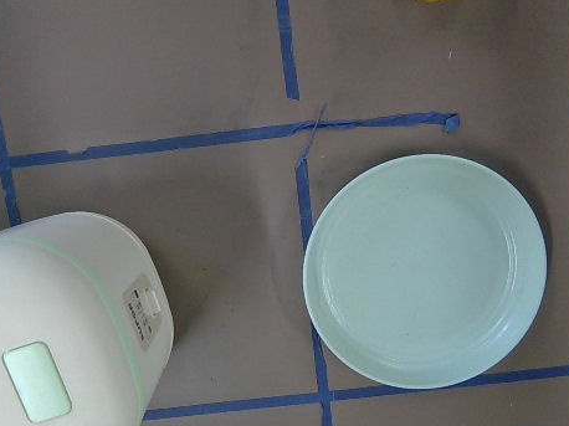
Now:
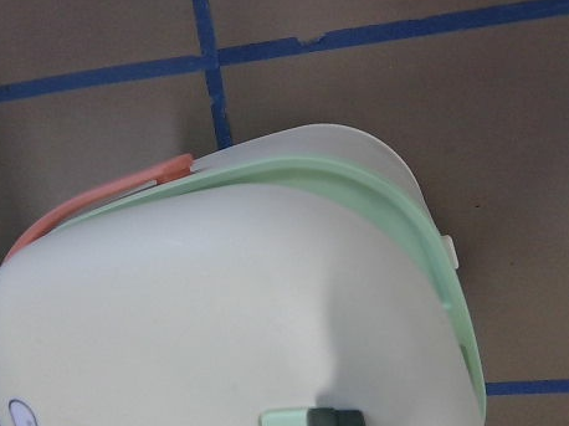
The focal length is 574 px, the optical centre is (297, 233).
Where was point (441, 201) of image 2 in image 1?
[178, 266]
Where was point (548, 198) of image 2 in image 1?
[251, 263]
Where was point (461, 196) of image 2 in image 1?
[192, 262]
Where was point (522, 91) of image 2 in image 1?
[225, 190]
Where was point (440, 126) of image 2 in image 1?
[172, 213]
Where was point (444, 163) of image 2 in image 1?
[177, 239]
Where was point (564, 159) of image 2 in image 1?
[258, 236]
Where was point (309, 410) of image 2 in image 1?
moved
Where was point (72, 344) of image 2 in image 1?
out of view
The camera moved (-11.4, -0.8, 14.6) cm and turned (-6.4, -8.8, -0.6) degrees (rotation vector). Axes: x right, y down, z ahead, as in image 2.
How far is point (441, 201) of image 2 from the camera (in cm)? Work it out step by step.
Match in image 1: (178, 266)
Lens distortion: small
Without the rotation = (178, 266) rotated by (6.4, 8.8, 0.6) degrees = (268, 201)
Parallax in x = 268 - 441 = -173 px
Pixels from centre = 268 - 297 = -29 px
Depth = (focal length * move right - pixels from centre * move ahead) / parallax = (574 * (-11.4) - (-29) * 14.6) / (-173) = (-6543.6 - (-423.4)) / (-173) = -6120.2 / (-173) = 35.4 cm
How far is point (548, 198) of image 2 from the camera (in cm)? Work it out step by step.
Match in image 1: (251, 263)
Lens distortion: small
Without the rotation = (251, 263) rotated by (6.4, 8.8, 0.6) degrees = (339, 199)
Parallax in x = 339 - 548 = -209 px
Pixels from centre = 339 - 297 = 42 px
Depth = (focal length * move right - pixels from centre * move ahead) / parallax = (574 * (-11.4) - 42 * 14.6) / (-209) = (-6543.6 - 613.2) / (-209) = -7156.8 / (-209) = 34.2 cm
